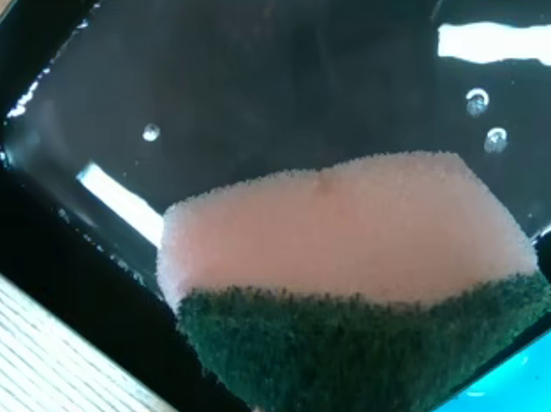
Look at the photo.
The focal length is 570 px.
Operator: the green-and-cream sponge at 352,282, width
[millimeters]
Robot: 47 millimeters
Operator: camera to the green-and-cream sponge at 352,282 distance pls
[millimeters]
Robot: Looks like 69 millimeters.
